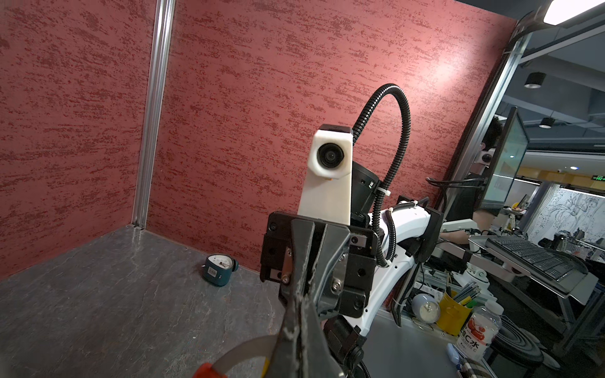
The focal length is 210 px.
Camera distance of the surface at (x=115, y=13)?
549 millimetres
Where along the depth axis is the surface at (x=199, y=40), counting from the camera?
694 millimetres
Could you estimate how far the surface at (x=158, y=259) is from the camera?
666 millimetres
